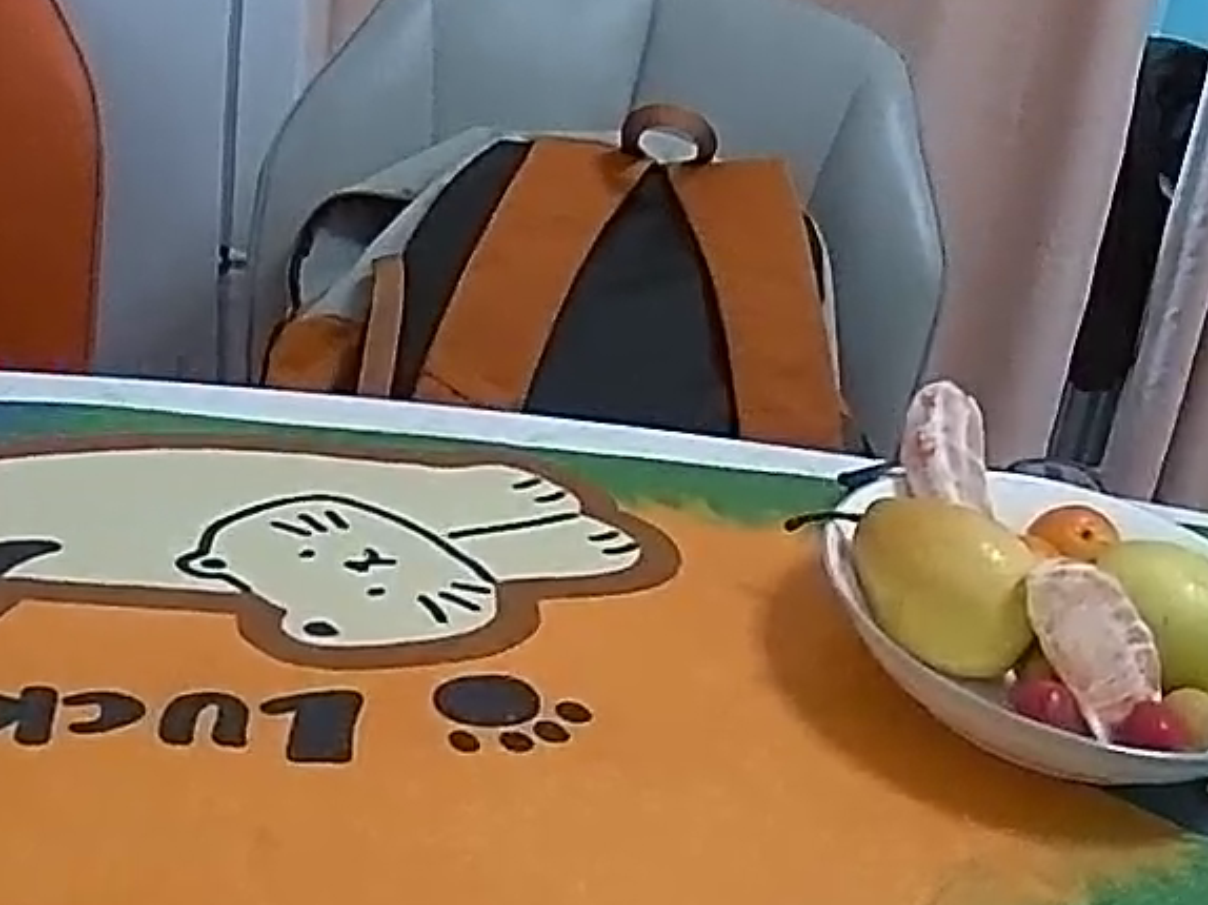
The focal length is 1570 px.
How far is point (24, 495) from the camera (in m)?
0.631
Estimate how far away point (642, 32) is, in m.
1.086
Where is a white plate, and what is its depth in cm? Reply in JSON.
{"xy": [1068, 754], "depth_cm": 51.9}
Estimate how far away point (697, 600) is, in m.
0.630
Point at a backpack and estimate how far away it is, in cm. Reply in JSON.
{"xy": [565, 270], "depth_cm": 96.8}
